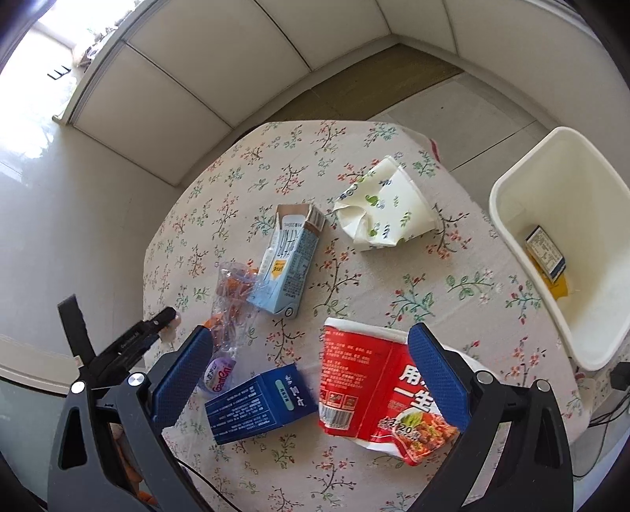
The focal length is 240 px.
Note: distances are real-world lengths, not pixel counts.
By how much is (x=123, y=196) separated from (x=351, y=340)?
3.101 ft

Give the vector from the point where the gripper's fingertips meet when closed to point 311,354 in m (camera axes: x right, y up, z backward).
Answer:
(0.000, -0.058, -0.103)

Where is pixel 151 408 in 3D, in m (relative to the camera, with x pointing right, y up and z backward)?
(-0.053, -0.049, -0.057)

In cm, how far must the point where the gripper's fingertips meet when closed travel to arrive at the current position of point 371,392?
8.1

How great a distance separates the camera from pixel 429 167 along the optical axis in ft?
0.744

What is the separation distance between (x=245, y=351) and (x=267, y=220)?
173 millimetres

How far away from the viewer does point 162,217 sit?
0.846 m

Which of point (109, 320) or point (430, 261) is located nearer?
point (430, 261)

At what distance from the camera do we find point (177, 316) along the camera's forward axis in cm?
28.1

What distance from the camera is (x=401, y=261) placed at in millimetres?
217

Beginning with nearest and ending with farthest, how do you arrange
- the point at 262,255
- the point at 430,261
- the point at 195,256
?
the point at 430,261 → the point at 262,255 → the point at 195,256

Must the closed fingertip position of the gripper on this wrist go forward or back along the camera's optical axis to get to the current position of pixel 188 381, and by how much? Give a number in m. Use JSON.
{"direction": "back", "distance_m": 0.047}

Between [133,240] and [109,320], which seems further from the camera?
[133,240]

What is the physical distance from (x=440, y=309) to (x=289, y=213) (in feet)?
0.597

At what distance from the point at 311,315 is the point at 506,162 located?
22.32 inches

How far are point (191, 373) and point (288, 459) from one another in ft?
0.687

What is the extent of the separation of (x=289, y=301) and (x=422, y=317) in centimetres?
12.8

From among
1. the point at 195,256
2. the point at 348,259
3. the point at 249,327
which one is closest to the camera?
the point at 348,259

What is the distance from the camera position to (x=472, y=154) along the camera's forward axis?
45.1 centimetres

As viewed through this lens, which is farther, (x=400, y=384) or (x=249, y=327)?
(x=249, y=327)

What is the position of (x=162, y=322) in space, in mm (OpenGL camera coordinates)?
(-181, -75, -251)

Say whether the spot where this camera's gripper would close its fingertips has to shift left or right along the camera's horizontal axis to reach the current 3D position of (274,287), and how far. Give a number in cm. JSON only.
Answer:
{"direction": "left", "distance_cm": 3.7}

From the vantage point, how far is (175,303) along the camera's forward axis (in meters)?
0.383

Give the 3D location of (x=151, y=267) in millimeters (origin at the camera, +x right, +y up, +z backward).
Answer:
(-369, -16, -479)

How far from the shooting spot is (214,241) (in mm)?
361

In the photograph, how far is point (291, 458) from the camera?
0.201m

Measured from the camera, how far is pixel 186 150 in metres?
0.867
